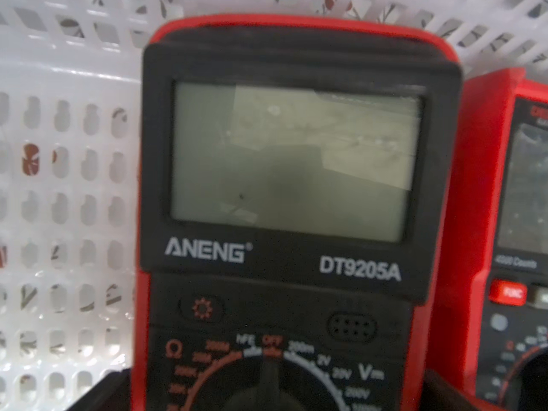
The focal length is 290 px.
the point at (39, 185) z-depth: 102 mm
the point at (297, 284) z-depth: 71 mm
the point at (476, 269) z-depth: 89 mm
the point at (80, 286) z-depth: 106 mm
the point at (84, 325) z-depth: 106 mm
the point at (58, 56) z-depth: 102 mm
